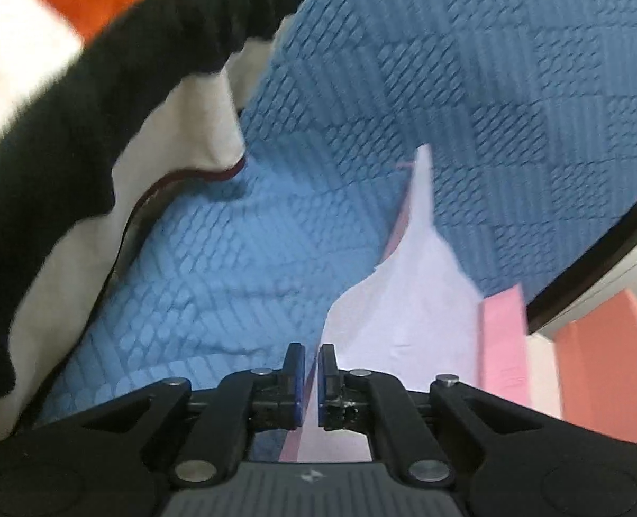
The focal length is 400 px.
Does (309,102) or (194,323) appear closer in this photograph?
(194,323)

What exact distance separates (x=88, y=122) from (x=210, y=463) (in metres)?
0.137

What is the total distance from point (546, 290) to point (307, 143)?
31.0 centimetres

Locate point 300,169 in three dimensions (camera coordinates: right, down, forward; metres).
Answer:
(-0.016, -0.078, 0.340)

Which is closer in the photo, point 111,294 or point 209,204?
point 111,294

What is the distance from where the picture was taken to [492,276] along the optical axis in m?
0.387

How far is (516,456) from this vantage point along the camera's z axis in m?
0.058

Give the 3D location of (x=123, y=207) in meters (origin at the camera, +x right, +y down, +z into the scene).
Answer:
(-0.115, -0.031, 0.211)

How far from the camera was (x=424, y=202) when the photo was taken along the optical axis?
13.25 inches

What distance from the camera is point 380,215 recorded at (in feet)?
1.196

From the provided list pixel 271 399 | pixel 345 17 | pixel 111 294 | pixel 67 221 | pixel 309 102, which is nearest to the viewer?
pixel 271 399

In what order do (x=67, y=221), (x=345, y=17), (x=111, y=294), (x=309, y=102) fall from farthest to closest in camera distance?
1. (x=309, y=102)
2. (x=345, y=17)
3. (x=111, y=294)
4. (x=67, y=221)

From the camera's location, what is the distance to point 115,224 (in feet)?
0.665

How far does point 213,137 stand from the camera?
245 millimetres

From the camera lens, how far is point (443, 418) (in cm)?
8.2

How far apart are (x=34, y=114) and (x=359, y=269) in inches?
10.34

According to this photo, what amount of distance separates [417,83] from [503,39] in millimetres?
81

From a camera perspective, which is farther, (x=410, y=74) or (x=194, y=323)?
(x=410, y=74)

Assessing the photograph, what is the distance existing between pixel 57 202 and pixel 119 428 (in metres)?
0.106

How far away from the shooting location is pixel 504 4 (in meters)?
0.231

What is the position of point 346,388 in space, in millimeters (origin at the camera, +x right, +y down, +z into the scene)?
(8, 37, 108)

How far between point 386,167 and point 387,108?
0.057 m

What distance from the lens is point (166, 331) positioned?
0.686 ft
